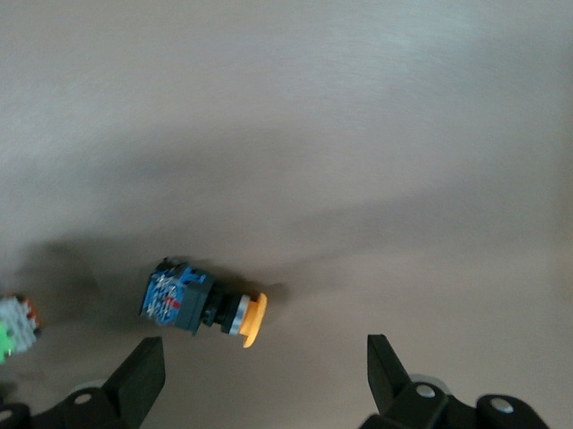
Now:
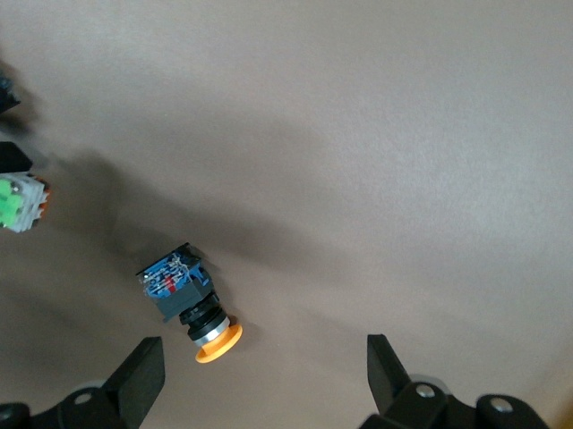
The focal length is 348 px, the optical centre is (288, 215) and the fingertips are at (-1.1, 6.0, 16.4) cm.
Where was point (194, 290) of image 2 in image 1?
[193, 292]
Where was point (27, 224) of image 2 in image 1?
[30, 339]
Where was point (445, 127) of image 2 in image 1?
out of view
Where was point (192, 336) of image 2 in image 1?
[225, 330]
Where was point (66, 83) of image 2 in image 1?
out of view
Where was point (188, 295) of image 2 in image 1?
[192, 300]
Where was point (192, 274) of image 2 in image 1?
[184, 281]
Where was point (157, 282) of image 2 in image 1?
[160, 308]
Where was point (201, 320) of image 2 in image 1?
[222, 313]
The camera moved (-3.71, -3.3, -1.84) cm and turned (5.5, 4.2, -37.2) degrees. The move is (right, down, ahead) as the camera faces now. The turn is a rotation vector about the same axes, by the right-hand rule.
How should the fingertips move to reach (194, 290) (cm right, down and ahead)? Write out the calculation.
Same point in image 1: (193, 292)
Lens distortion: small
Corrected for the turn = (193, 292) rotated by (-5.5, -4.2, 37.2) degrees = (125, 243)
Parallax in x = 125 - 194 = -69 px
Pixels from centre = 125 - 288 = -163 px
Depth = (focal length * move right - pixels from centre * move ahead) / parallax = (348 * (-3.71) - (-163) * (-1.84)) / (-69) = (-1291.08 - 299.92) / (-69) = -1591 / (-69) = 23.1 cm
Right of the camera = (x - centre x) * depth / focal length = (194 - 288) * 23.1 / 348 = -6.2 cm
Down from the camera = (y - centre y) * depth / focal length = (290 - 215) * 23.1 / 348 = 5.0 cm
From the fingertips = (right, down, depth) - fingertips = (-6.2, 5.0, 23.1) - (-1.1, 6.0, 16.4) = (-5.1, -1.0, 6.7) cm
Between the fingers? no
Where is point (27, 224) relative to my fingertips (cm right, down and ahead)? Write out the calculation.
Same point in image 1: (30, 339)
Lens distortion: small
Corrected for the turn = (30, 339) rotated by (-5.5, -4.2, 37.2) degrees = (-51, 177)
Parallax in x = -51 - 27 = -78 px
Pixels from centre = -51 - 288 = -339 px
Depth = (focal length * move right - pixels from centre * move ahead) / parallax = (348 * (-3.71) - (-339) * (-1.84)) / (-78) = (-1291.08 - 623.76) / (-78) = -1914.84 / (-78) = 24.5 cm
Right of the camera ≈ -18.7 cm
Down from the camera ≈ 0.6 cm
From the fingertips = (right, down, depth) - fingertips = (-18.7, 0.6, 24.5) - (-1.1, 6.0, 16.4) = (-17.6, -5.4, 8.1) cm
Between the fingers? no
